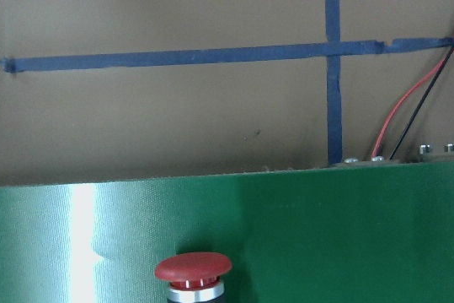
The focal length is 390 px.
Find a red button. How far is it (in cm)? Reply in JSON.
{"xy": [192, 270], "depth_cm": 19.8}
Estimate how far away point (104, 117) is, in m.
0.287
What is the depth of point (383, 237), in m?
0.214
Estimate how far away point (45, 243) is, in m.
0.223
